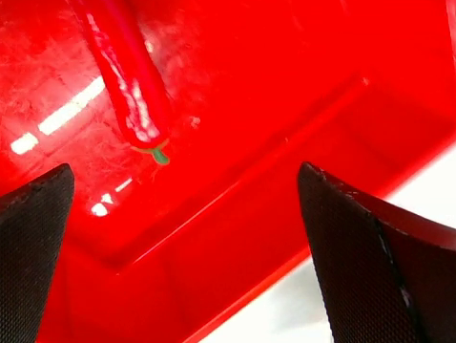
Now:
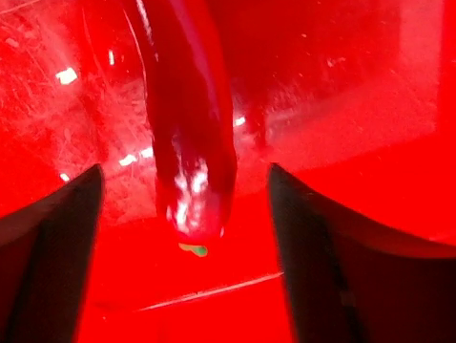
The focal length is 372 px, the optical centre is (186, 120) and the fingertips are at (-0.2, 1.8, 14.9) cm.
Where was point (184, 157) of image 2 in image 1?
[126, 84]
